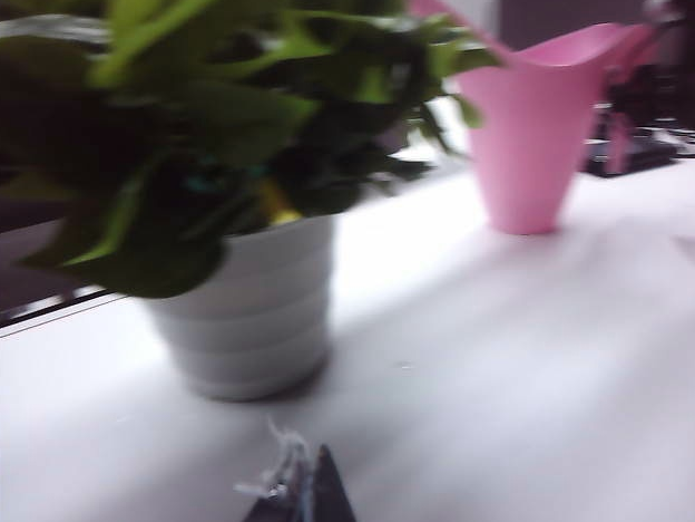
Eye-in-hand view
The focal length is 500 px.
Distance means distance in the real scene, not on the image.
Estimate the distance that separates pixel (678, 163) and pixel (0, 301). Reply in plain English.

Around 90.9 centimeters.

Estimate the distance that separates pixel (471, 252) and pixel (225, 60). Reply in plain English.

Around 40.3 centimeters.

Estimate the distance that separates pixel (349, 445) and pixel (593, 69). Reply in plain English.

Around 39.0 centimeters.

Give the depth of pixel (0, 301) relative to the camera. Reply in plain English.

53.1 centimeters.

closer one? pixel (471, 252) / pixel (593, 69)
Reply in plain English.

Pixel (593, 69) is closer.

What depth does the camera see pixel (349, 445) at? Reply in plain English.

Looks like 30.2 centimeters.

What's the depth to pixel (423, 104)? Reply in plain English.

About 25.3 centimeters from the camera.

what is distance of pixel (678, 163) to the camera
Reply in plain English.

It's roughly 75.9 centimeters from the lens.

